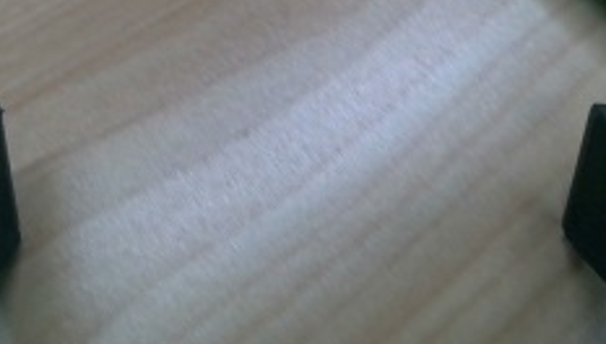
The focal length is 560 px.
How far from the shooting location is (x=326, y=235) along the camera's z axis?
0.098 meters

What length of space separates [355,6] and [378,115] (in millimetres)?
24

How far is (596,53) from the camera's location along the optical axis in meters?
0.114

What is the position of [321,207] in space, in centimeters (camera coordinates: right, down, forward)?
(0.3, 0.6, 9.9)

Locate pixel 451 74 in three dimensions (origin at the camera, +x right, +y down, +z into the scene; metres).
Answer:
(0.028, -0.019, 0.110)

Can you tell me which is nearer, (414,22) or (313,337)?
(313,337)

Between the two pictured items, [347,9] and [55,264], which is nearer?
[55,264]

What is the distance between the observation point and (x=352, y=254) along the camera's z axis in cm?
9.7

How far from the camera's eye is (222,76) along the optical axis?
10.5cm

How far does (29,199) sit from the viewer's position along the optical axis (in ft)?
0.310

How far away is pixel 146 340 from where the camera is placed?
0.294ft

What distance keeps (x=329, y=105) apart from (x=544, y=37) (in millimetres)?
46

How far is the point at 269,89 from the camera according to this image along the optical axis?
0.345 feet

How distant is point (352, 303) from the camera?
0.095 meters

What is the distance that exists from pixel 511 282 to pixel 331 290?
30mm

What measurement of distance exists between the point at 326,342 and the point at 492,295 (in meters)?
0.029

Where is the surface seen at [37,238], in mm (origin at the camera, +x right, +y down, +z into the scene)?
(-45, 11, 93)

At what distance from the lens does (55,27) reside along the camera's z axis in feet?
0.345

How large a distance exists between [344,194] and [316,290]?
17 mm
